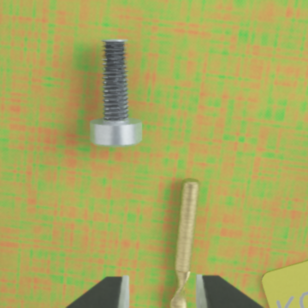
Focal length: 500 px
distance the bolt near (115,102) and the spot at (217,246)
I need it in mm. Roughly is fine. 58mm
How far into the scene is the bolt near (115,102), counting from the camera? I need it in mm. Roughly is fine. 143mm
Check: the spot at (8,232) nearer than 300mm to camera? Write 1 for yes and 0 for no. 1
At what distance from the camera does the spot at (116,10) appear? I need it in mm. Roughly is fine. 148mm
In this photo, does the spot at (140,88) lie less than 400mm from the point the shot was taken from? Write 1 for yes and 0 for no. 1
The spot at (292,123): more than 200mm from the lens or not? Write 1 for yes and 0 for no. 0
